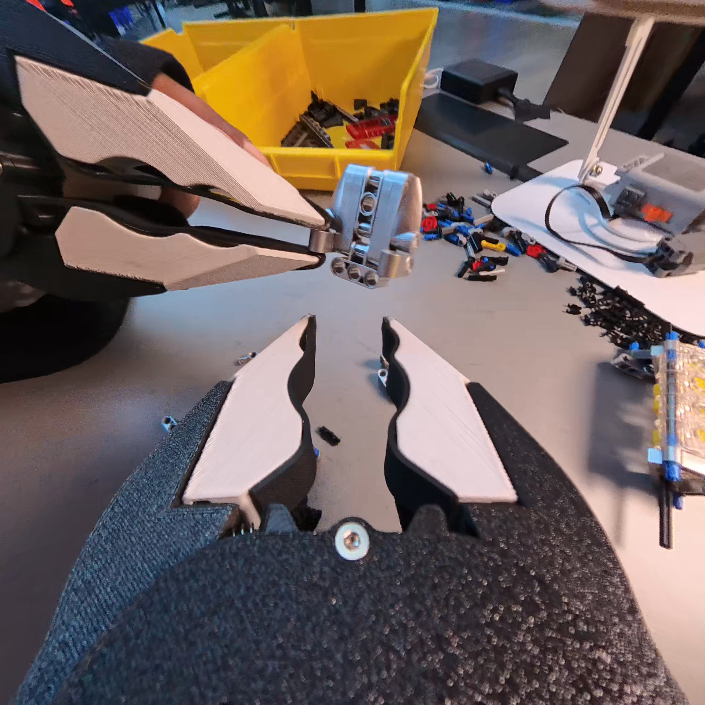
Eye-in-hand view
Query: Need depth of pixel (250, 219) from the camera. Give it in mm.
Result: 353 mm
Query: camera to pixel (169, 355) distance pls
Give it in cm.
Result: 25.3 cm
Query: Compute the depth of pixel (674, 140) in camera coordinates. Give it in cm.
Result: 158.0 cm
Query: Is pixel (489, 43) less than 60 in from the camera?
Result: No
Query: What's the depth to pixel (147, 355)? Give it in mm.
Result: 255 mm
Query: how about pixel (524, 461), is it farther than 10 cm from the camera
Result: No
